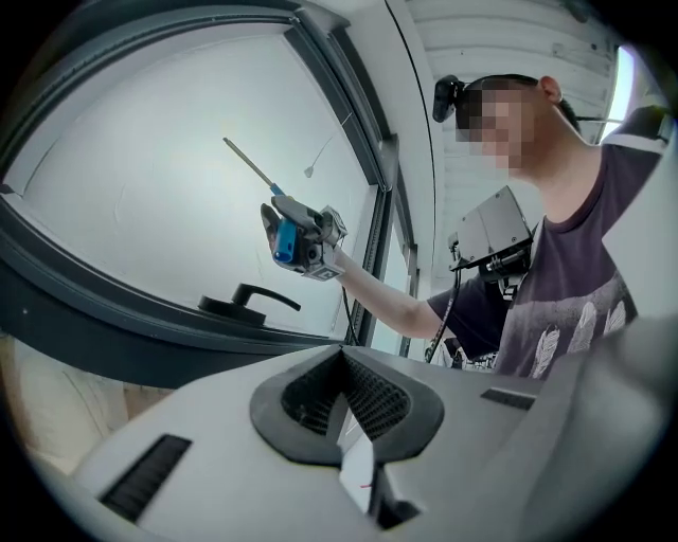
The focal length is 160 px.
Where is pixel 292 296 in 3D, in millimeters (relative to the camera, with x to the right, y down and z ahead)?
(-116, 69, 387)

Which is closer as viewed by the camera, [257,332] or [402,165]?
[257,332]

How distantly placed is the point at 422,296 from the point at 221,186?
3285 mm

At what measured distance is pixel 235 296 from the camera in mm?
233

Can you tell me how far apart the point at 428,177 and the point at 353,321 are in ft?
5.151

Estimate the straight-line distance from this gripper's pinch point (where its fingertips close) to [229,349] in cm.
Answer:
18.6

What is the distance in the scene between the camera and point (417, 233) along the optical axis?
211.7 centimetres

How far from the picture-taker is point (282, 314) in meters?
0.353

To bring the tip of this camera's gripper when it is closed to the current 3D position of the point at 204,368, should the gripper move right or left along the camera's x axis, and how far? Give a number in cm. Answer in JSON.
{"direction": "left", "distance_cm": 18.8}

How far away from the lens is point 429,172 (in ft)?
4.162

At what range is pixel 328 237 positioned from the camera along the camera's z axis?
11.85 inches

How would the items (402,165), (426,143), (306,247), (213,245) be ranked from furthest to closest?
1. (402,165)
2. (426,143)
3. (306,247)
4. (213,245)

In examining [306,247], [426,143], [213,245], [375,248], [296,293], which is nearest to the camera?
[213,245]

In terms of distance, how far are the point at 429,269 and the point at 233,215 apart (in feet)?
11.197

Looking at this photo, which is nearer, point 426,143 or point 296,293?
point 296,293

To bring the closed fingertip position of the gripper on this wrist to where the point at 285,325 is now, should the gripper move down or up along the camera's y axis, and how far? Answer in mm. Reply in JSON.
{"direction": "down", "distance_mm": 80}

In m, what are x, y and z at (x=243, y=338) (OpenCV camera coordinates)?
(-0.150, 0.107, 0.216)

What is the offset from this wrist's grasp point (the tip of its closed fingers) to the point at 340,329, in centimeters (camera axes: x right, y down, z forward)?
(-0.4, 15.9, 43.3)

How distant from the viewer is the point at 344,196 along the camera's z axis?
0.598m

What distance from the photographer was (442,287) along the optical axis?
11.949ft

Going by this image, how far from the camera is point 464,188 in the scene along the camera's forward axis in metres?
1.484

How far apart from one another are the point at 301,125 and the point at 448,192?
1964mm

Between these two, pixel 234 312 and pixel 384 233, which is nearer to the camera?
pixel 234 312

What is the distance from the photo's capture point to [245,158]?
246mm

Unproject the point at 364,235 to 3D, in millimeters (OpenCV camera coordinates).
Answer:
(108, -145, 667)

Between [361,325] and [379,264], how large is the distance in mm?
250

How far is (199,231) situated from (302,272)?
0.193m
